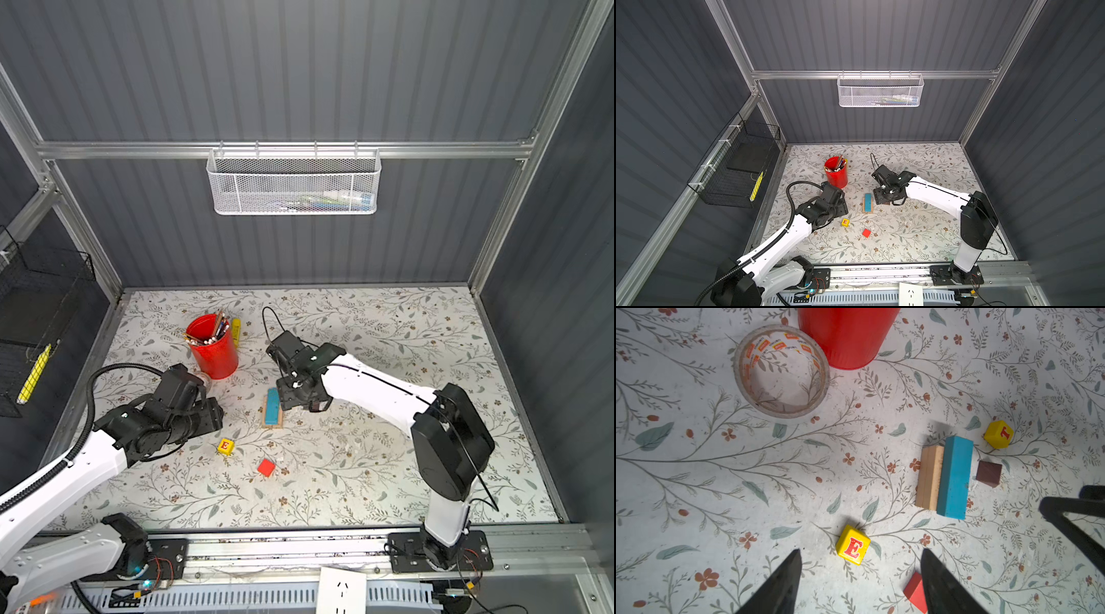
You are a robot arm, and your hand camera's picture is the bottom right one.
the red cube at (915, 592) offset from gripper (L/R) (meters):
right 0.068
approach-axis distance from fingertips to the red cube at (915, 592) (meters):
0.058
